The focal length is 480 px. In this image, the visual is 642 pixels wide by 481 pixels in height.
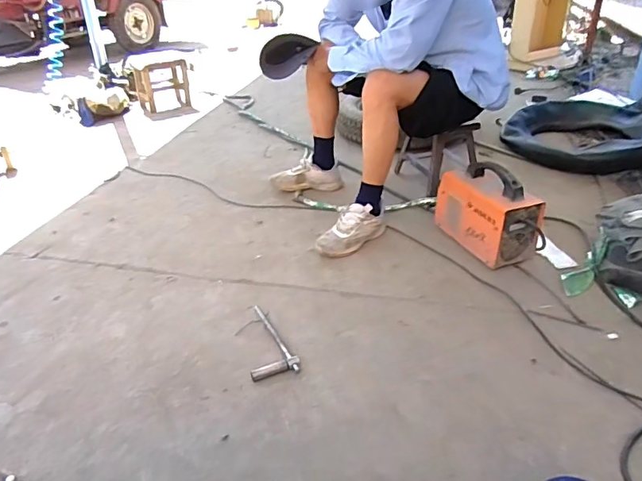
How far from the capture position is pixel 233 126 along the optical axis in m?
2.09

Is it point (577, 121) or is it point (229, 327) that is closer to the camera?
point (229, 327)

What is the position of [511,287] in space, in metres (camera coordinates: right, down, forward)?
(0.459, 0.115, 1.196)

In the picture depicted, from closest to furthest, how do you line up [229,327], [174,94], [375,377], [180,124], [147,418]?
1. [147,418]
2. [375,377]
3. [229,327]
4. [180,124]
5. [174,94]

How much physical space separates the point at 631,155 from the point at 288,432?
1.35 m

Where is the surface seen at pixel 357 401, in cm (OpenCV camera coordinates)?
(7.0, 31.1, 93.2)

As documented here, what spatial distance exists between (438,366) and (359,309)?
226 mm

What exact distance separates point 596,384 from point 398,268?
0.51m

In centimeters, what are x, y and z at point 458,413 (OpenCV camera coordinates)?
(26.1, 33.1, 93.7)

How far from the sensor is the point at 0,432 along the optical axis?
833mm

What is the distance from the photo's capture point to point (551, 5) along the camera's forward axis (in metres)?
2.29

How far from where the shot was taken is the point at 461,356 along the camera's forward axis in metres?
1.04

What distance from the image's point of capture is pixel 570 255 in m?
1.31

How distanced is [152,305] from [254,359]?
0.31m

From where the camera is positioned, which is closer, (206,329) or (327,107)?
(206,329)

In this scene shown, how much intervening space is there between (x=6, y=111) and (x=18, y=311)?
1.40 m

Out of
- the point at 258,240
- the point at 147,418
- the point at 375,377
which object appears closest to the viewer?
the point at 147,418

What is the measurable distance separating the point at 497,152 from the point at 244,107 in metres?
1.16

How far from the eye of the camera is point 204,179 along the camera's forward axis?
5.569 feet

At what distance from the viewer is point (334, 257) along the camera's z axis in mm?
1289

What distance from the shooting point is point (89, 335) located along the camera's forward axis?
3.409ft

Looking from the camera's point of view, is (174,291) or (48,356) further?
(174,291)

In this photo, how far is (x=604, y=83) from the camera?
2.09 meters
